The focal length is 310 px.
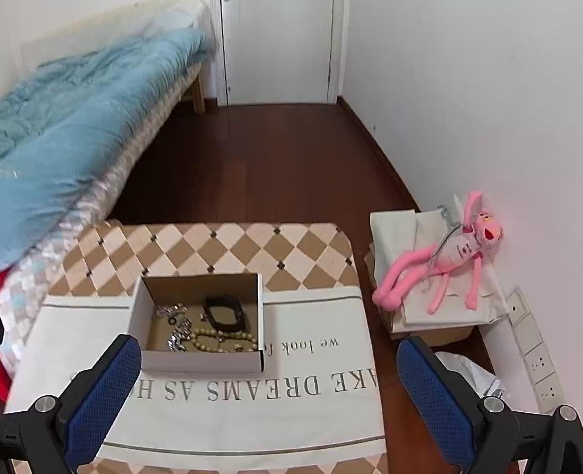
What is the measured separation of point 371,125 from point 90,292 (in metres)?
1.73

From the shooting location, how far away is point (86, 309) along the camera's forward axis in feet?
1.43

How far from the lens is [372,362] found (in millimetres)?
410

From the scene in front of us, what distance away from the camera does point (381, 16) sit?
1.30 meters

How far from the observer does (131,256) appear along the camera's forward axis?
0.53 metres

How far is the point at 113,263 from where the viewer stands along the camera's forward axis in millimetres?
513

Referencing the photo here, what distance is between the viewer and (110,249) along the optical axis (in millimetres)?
536

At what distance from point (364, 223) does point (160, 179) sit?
40.90 inches

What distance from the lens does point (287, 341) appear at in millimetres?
428

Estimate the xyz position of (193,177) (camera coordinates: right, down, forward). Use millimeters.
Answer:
(-498, -311, 1517)

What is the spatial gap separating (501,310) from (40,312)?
3.615ft

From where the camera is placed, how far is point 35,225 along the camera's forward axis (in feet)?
1.55

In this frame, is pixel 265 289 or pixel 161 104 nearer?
pixel 265 289

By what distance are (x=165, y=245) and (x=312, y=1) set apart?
2077 millimetres

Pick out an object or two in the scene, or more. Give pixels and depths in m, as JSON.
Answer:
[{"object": "pink plush toy", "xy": [446, 260], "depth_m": 0.825}]

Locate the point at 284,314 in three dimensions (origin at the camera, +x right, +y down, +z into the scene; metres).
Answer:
(-0.010, 0.118, 0.461)

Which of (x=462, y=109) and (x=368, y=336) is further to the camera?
(x=462, y=109)

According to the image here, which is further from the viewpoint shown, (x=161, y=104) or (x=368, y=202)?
(x=368, y=202)
